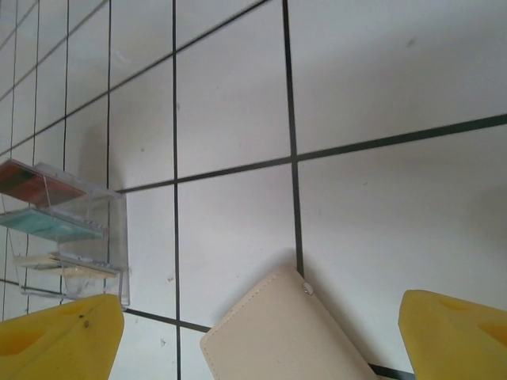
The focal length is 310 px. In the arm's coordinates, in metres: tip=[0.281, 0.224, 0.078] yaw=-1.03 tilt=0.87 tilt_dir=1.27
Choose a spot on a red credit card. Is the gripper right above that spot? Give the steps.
Red credit card: at (21, 182)
Going straight down, the gripper lands at: (349, 281)
Error right in the image ≈ -0.227 m
Error up in the image ≈ 0.066 m
Image right, in the arm's axes = (cos(yaw), sin(yaw)) = (cos(-1.03), sin(-1.03)) = (0.515, -0.857)
Image up, in the arm's axes = (-sin(yaw), cos(yaw)) = (0.857, 0.515)
Move = error right × image right + error up × image up = -0.227 × (0.515, -0.857) + 0.066 × (0.857, 0.515) = (-0.060, 0.229) m
Goal = tip + move = (0.281, 0.224) + (-0.060, 0.229) = (0.221, 0.453) m
Length of the move = √((-0.060)² + 0.229²) = 0.237 m
Lined up (within 0.02 m)? 0.237 ≥ 0.02, so no
